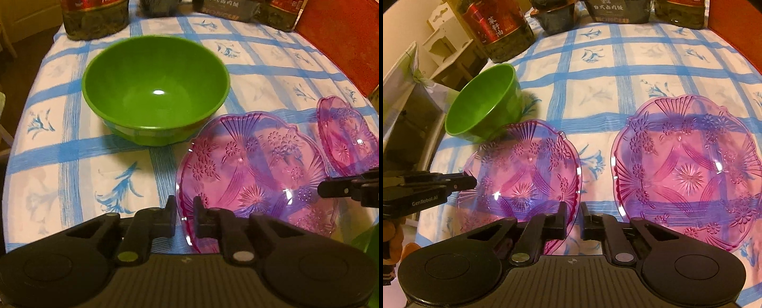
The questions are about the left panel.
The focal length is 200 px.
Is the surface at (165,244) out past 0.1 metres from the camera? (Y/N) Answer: Y.
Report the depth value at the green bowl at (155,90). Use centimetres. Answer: 24.7
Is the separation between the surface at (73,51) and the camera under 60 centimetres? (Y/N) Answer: Y.
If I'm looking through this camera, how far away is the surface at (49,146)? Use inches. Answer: 8.1
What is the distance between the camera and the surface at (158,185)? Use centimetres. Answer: 20.7
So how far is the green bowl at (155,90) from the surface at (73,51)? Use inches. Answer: 9.0
